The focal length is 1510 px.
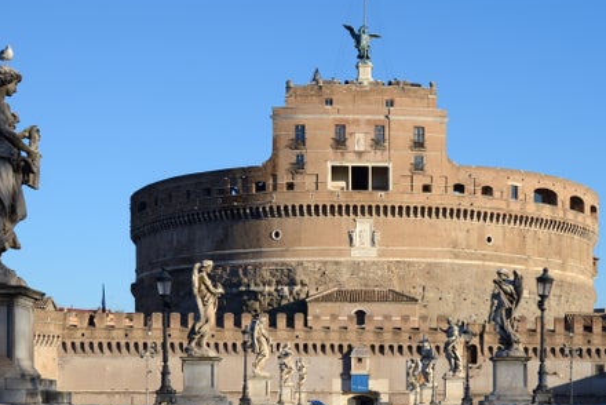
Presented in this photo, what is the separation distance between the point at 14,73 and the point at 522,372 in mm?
17612

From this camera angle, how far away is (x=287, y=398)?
58.2 m

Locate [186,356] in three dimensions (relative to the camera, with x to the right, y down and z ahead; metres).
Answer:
(-2.13, 2.81, 27.83)

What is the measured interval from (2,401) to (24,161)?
7.26ft

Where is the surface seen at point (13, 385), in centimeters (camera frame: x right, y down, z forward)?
(-234, 147, 1234)

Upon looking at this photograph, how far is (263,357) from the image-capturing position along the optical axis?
47167 mm

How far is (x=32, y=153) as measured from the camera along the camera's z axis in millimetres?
13327

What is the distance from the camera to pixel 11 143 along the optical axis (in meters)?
13.1

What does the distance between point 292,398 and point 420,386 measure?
7733 millimetres

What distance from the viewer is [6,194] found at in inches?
514

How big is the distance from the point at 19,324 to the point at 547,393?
16.8 meters

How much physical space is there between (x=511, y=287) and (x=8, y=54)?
18.3 m

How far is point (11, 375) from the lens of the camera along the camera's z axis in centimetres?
1238

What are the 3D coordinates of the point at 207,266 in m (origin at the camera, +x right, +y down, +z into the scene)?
(-1.80, 1.21, 28.64)

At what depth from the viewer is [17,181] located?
13230 millimetres

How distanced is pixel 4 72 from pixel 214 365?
50.4 feet

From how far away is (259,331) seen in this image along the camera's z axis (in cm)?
4789

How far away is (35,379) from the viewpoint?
41.5ft
